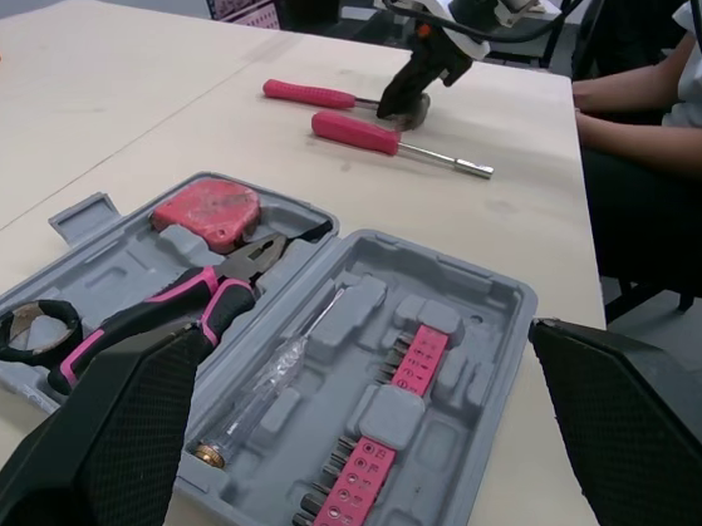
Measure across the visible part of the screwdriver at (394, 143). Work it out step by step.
Physical span ≈ 17.0 cm
Opposite edges: (311, 120), (493, 171)
Span in pixels = √((493 − 311)² + (171 − 120)²) = 189 px
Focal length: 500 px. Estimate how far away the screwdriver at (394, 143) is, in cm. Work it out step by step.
Distance from the camera = focal length × physical span / span in pixels = 500 × 17.0 / 189 = 45.0 cm
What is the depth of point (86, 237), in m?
0.29
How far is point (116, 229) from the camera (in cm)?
30.1
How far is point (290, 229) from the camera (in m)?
0.33
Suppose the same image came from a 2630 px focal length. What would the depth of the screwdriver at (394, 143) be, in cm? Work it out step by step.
Distance from the camera = focal length × physical span / span in pixels = 2630 × 17.0 / 189 = 236.6 cm
